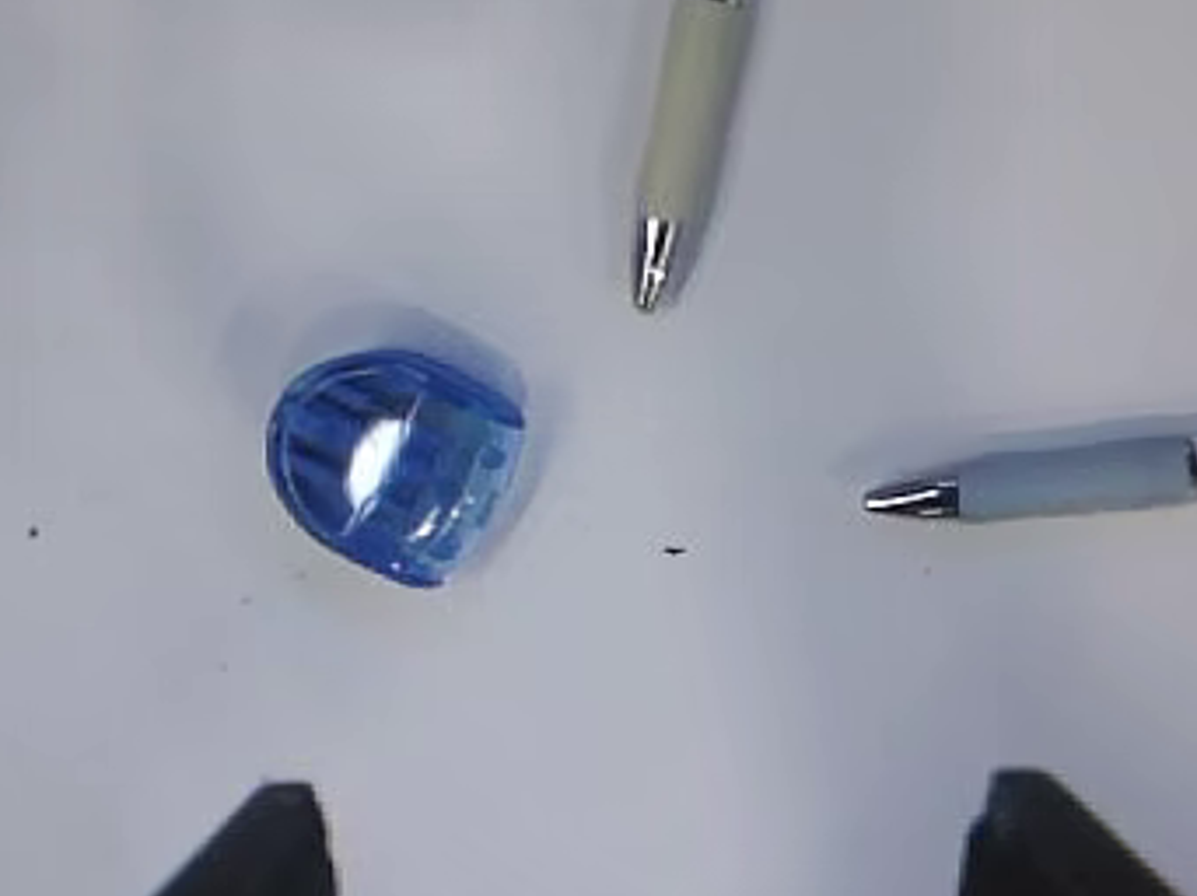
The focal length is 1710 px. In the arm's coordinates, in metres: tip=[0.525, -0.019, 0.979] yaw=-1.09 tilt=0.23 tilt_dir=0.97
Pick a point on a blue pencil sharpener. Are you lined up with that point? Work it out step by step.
Blue pencil sharpener: pixel (393, 460)
Spot straight below the gripper: (735, 376)
Error right in the image ≈ -0.057 m
Error up in the image ≈ -0.012 m
Image right, in the arm's axes = (cos(yaw), sin(yaw)) = (cos(-1.09), sin(-1.09)) = (0.462, -0.887)
Image up, in the arm's axes = (-sin(yaw), cos(yaw)) = (0.887, 0.462)
Move = error right × image right + error up × image up = -0.057 × (0.462, -0.887) + (-0.012) × (0.887, 0.462) = (-0.037, 0.045) m
Goal = tip + move = (0.525, -0.019) + (-0.037, 0.045) = (0.488, 0.026) m
Distance to move = √((-0.037)² + 0.045²) = 0.058 m
Lined up (within 0.02 m)? 0.058 ≥ 0.02, so no
